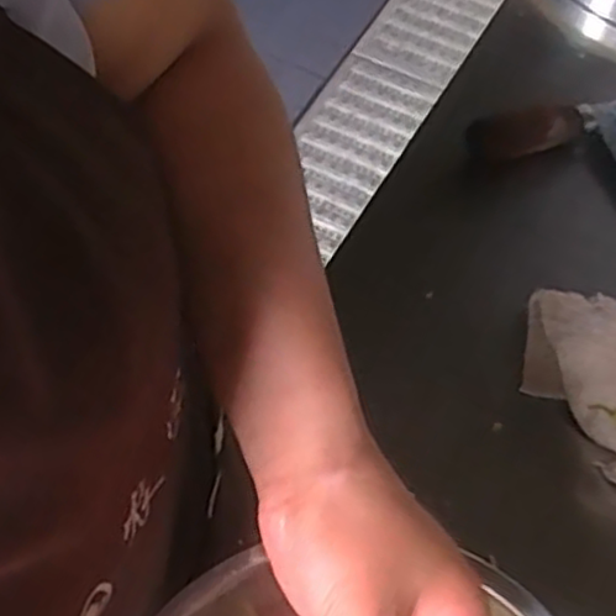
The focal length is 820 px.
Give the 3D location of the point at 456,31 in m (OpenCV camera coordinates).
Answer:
(0.340, -0.631, 1.887)

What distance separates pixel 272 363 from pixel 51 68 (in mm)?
139

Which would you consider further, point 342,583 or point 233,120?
point 233,120

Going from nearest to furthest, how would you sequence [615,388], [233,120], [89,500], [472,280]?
[89,500] < [233,120] < [615,388] < [472,280]

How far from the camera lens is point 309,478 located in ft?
0.99

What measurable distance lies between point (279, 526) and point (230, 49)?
0.20 meters

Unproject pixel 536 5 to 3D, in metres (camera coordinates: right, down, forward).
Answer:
(0.216, -0.285, 0.775)

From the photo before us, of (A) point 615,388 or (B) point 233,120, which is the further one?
(A) point 615,388

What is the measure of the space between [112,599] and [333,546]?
87 mm

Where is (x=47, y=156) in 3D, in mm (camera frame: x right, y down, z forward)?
(-69, -40, 224)

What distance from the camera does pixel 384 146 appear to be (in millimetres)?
1778

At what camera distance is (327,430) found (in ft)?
1.01

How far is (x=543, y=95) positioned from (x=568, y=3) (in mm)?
155

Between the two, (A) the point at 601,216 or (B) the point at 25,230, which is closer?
(B) the point at 25,230

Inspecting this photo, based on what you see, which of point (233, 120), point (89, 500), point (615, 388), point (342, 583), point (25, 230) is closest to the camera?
point (25, 230)

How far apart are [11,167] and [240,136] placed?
5.64 inches

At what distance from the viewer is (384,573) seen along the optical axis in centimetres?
27.9

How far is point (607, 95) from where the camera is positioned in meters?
0.66

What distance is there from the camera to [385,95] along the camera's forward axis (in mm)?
1782

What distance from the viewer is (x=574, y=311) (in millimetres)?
550

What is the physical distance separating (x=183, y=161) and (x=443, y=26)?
67.81 inches

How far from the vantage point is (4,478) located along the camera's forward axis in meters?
0.20

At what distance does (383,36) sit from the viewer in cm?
187.9
